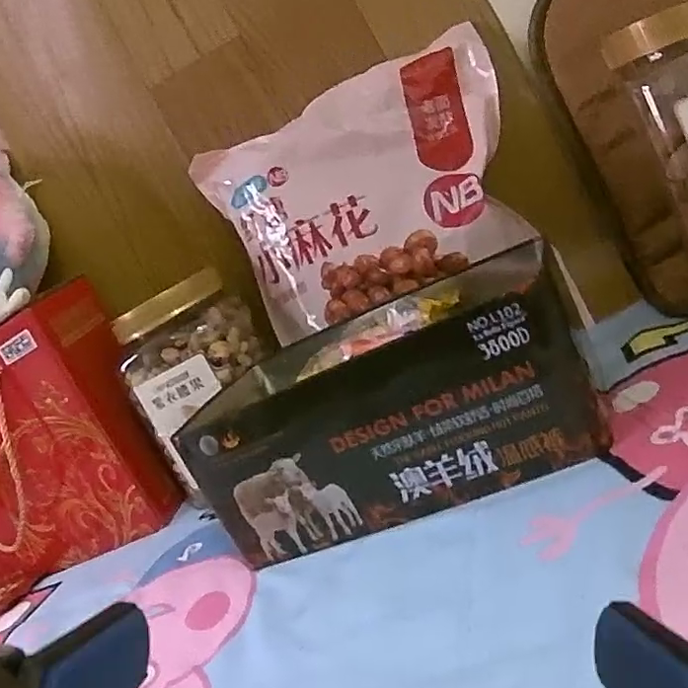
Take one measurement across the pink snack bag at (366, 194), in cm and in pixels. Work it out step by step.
Actual size ≈ 19.9 cm
Edge pixels: (247, 253), (500, 128)
Size in the image = √((500 - 247)² + (253 - 128)²) = 282 px
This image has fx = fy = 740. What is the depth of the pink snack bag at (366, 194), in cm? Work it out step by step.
Distance from the camera = focal length × actual size / size in the image = 740 × 19.9 / 282 = 52.2 cm
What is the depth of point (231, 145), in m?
0.53
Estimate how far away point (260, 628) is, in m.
0.33
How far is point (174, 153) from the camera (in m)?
0.54
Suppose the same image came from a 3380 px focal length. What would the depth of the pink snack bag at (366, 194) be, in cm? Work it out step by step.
Distance from the camera = focal length × actual size / size in the image = 3380 × 19.9 / 282 = 238.5 cm
